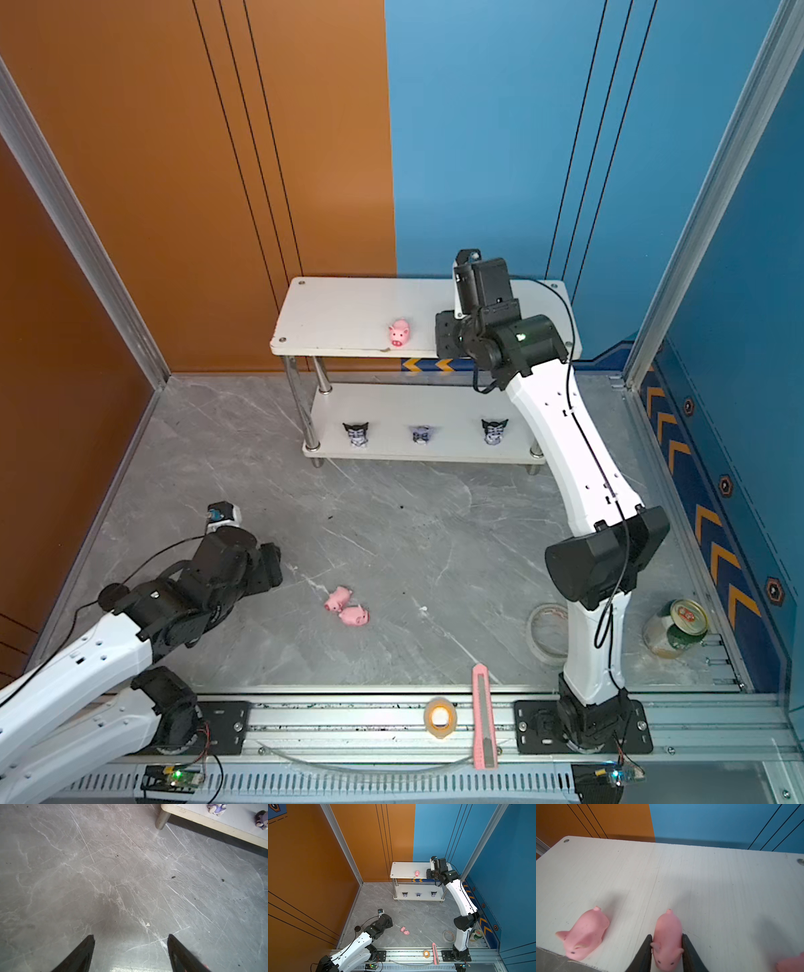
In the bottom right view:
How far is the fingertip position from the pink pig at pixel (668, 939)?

approximately 1.7 centimeters

